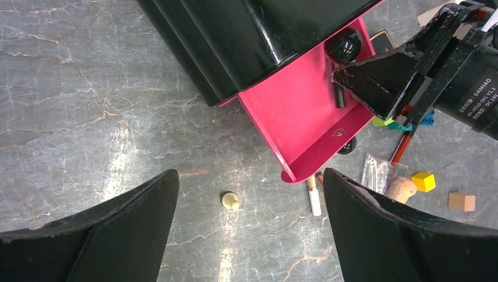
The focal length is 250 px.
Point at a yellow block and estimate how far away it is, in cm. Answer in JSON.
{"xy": [424, 180], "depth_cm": 43.6}
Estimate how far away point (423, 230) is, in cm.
6.2
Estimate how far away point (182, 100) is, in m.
0.32
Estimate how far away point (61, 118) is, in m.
0.27
